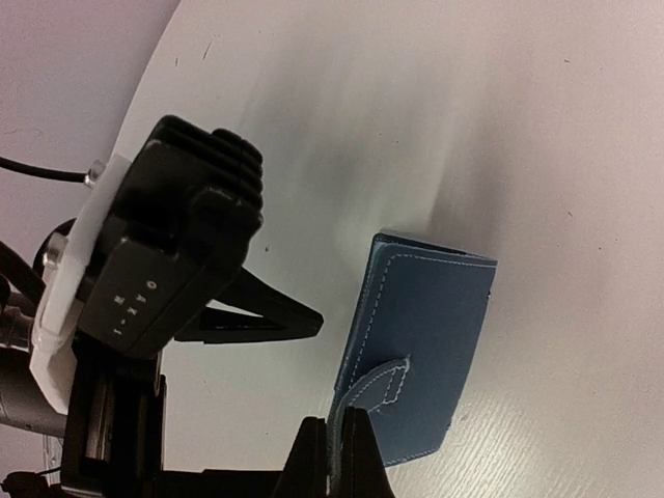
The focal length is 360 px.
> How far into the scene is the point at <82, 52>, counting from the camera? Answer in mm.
364 millimetres
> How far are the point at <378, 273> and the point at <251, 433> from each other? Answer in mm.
203 millimetres
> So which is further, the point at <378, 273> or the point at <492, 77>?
the point at <492, 77>
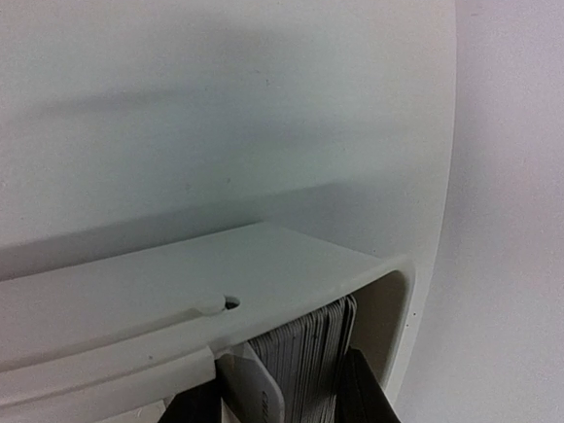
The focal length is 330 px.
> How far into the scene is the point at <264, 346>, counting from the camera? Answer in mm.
67 millimetres
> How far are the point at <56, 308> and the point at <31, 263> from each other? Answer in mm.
31 millimetres
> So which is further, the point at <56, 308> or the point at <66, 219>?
the point at <66, 219>
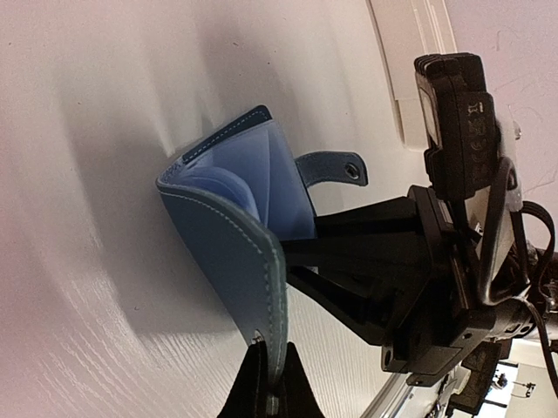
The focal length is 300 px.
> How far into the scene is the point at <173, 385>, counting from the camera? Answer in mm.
133 millimetres
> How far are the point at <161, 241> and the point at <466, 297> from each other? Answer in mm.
134 millimetres
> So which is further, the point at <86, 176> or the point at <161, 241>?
the point at <161, 241>
